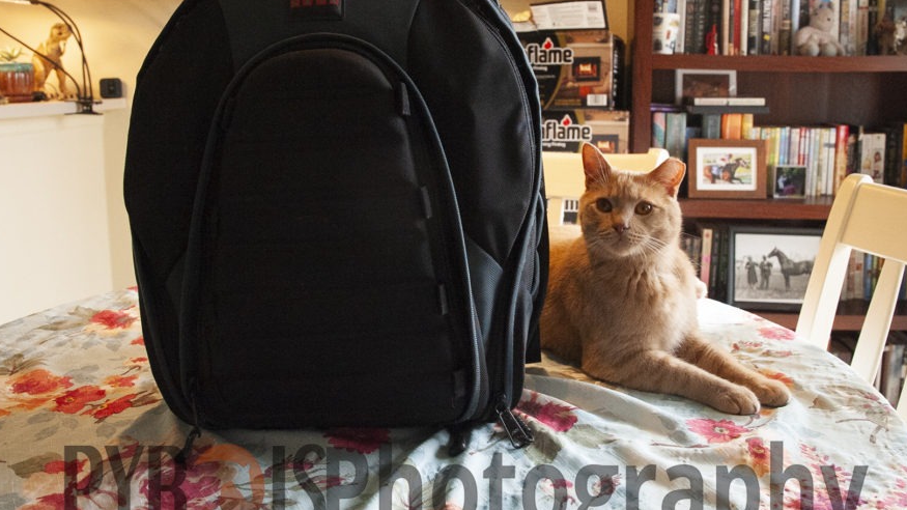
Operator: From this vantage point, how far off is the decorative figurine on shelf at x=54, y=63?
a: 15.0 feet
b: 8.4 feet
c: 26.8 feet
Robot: b
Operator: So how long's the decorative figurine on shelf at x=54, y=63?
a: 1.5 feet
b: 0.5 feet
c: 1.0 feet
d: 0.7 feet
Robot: d
